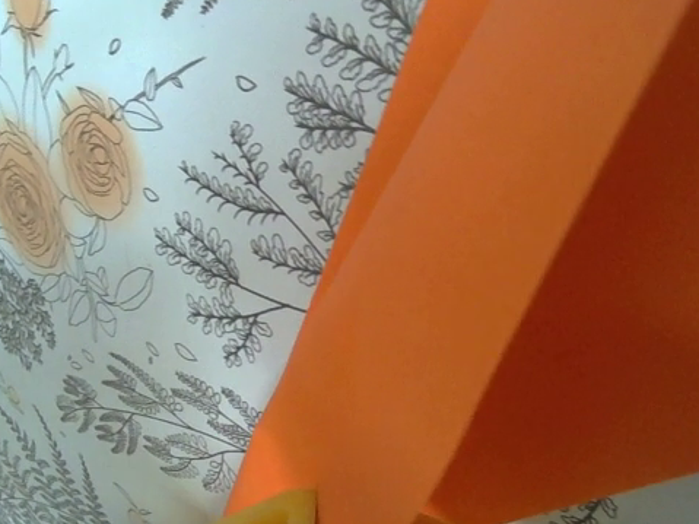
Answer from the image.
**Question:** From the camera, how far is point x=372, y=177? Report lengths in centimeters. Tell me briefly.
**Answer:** Relative to the camera, point x=372, y=177 sits at a depth of 8.4 centimeters.

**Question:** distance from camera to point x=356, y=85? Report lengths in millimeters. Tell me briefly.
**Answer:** Relative to the camera, point x=356, y=85 sits at a depth of 85 millimeters.

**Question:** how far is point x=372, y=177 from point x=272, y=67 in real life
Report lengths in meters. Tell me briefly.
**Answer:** A string stretched from point x=272, y=67 to point x=372, y=177 would measure 0.026 meters.

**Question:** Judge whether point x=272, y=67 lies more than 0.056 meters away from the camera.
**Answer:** yes

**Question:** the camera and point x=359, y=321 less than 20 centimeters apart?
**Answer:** yes

